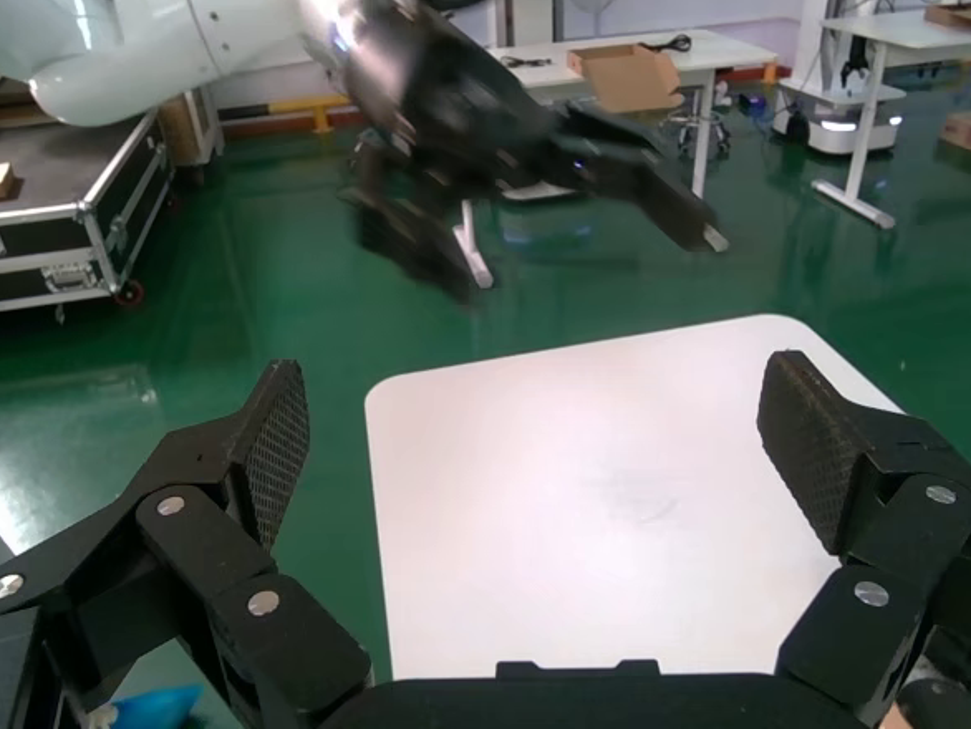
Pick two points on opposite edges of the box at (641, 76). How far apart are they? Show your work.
True span ≈ 28.6 cm
Endpoints: (589, 82), (678, 73)
Span in pixels = √((678 − 589)² + (82 − 73)²) = 89 px
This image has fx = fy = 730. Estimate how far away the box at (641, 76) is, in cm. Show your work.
Distance = focal length × true span / span in pixels = 730 × 28.6 / 89 = 234.6 cm
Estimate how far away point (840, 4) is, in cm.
342.1
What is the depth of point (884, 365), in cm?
210.1
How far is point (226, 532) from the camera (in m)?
0.093
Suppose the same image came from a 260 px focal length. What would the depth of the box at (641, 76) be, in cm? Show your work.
Distance = focal length × true span / span in pixels = 260 × 28.6 / 89 = 83.6 cm
